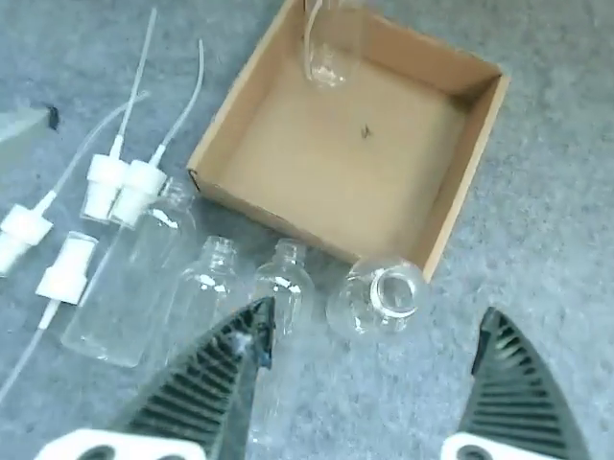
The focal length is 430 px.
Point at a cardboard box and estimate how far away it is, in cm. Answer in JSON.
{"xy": [284, 155], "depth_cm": 29.6}
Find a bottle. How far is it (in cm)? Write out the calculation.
Location: (116, 318)
Endpoints: (97, 358), (184, 187)
Size in the image = √((184 - 97)² + (358 - 187)²) = 192 px
Actual size ≈ 11.6 cm
Depth = focal length × actual size / size in the image = 430 × 11.6 / 192 = 26.0 cm
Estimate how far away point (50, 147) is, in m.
0.288
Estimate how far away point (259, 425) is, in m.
0.252
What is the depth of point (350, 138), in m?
0.303
